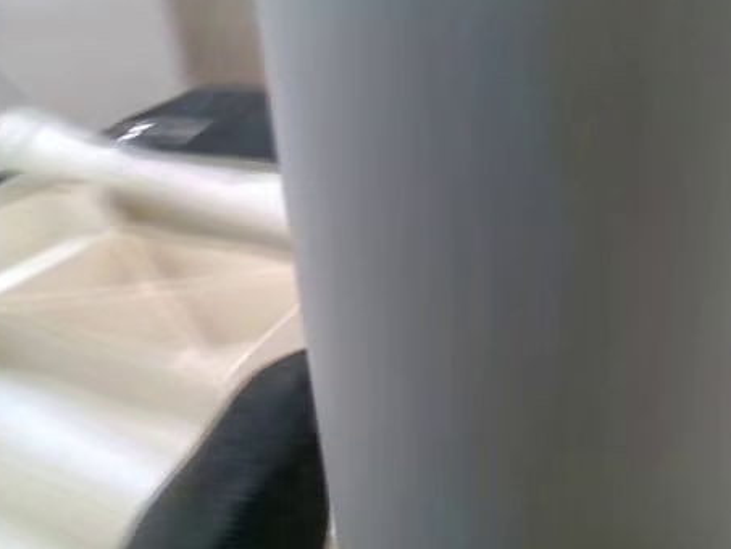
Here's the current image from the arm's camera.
Operator: How far off is the spot at (244,404) from whoever took this picture (centimeters)?
Robot: Approximately 7.2 centimetres.
Operator: How far off is the spot at (538,289) from whoever took this picture (centimeters)?
Robot: Approximately 4.9 centimetres.
Operator: How far off is the spot at (204,460) from whoever took this picture (centimeters)?
Robot: Approximately 6.6 centimetres.
Operator: How far off is the spot at (468,262) from whoever took this picture (centimeters)?
Robot: Approximately 5.0 centimetres.
Operator: How far off is the spot at (470,58) from whoever took this picture (centimeters)?
Robot: Approximately 4.4 centimetres.
Operator: How far off is the spot at (659,165) from whoever took this picture (centimeters)?
Robot: Approximately 4.4 centimetres.
